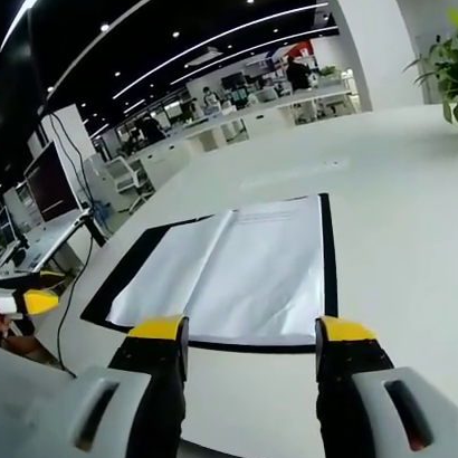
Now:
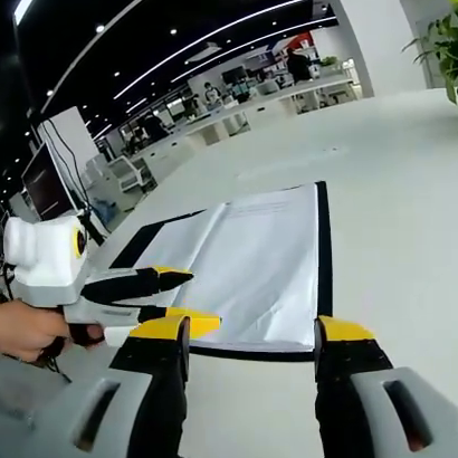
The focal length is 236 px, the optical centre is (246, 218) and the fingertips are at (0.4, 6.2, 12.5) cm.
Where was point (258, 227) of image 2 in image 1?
[267, 233]
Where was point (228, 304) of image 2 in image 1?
[243, 303]
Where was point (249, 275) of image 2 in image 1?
[261, 277]
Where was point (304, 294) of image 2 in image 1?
[313, 294]
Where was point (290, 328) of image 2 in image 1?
[303, 323]
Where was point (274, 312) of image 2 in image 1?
[288, 309]
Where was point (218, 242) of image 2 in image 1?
[228, 247]
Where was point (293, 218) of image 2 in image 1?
[299, 226]
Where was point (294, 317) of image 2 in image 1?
[306, 314]
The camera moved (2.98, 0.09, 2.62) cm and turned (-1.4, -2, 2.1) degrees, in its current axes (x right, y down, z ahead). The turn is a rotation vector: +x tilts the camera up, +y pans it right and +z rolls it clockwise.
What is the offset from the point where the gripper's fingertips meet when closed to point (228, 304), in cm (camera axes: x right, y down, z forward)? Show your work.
Match in image 1: (243, 303)
Lens distortion: small
Without the rotation = (243, 303) rotated by (1.4, 2, -2.1) degrees = (254, 296)
Shift in x = 254 - 228 = 26 px
Pixels from centre = 254 - 246 = 8 px
Depth = (focal length × move right - pixels from centre × move ahead) / shift = (236 × 2.98 - 8 × 2.62) / 26 = (703.28 - 20.96) / 26 = 682.32 / 26 = 26.2 cm
Right of the camera ≈ -2.1 cm
Down from the camera ≈ 10.0 cm
Offset = (right, down, depth) - fingertips = (-2.1, 10.0, 26.2) - (0.4, 6.2, 12.5) = (-2.5, 3.8, 13.7) cm
Between the fingers? no
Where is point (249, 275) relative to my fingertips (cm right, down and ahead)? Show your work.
Match in image 1: (261, 277)
Lens distortion: small
Without the rotation = (261, 277) rotated by (1.4, 2, -2.1) degrees = (271, 270)
Shift in x = 271 - 249 = 22 px
Pixels from centre = 271 - 246 = 25 px
Depth = (focal length × move right - pixels from centre × move ahead) / shift = (236 × 2.98 - 25 × 2.62) / 22 = (703.28 - 65.5) / 22 = 637.78 / 22 = 29.0 cm
Right of the camera = (x - centre x) × depth / focal length = (249 - 246) × 29.0 / 236 = 0.4 cm
Down from the camera = (y - centre y) × depth / focal length = (275 - 218) × 29.0 / 236 = 7.0 cm
Offset = (right, down, depth) - fingertips = (0.4, 7.0, 29.0) - (0.4, 6.2, 12.5) = (0.0, 0.8, 16.5) cm
Between the fingers? no
